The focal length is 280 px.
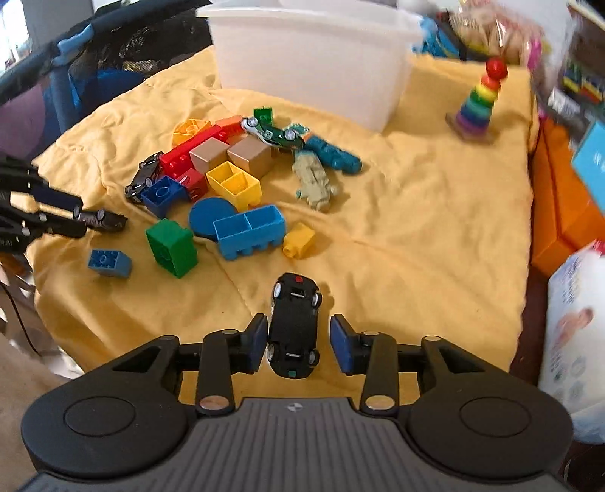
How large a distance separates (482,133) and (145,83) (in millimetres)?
542

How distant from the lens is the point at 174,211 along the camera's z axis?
0.224 metres

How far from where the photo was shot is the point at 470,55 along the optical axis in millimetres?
389

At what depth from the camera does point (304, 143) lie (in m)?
0.243

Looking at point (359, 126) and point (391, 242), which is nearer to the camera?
point (391, 242)

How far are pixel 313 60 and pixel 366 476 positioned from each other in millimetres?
323

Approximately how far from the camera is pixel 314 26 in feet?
0.686

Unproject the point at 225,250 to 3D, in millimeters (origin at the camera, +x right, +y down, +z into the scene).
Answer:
(-51, -3, 190)

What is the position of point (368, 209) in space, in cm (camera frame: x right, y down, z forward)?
(5.8, -3.9, 23.3)

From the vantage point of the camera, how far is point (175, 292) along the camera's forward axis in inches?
7.22

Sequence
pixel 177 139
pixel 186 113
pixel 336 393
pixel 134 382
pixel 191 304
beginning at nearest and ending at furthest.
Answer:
pixel 134 382 < pixel 336 393 < pixel 191 304 < pixel 177 139 < pixel 186 113

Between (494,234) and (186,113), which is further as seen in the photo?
(186,113)

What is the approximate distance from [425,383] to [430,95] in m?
0.454

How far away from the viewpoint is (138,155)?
26.7 centimetres

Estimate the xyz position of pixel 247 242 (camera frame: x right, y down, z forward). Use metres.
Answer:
(-0.037, -0.009, 0.193)

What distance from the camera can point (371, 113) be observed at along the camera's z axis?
0.274 meters

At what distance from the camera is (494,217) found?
233mm

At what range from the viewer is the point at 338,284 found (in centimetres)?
19.4

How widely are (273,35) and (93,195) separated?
10.11 inches

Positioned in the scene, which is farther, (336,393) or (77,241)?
(77,241)

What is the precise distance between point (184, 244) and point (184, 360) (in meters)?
0.111

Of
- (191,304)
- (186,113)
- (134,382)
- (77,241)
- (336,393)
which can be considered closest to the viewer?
(134,382)

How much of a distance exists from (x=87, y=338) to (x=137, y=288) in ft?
0.184
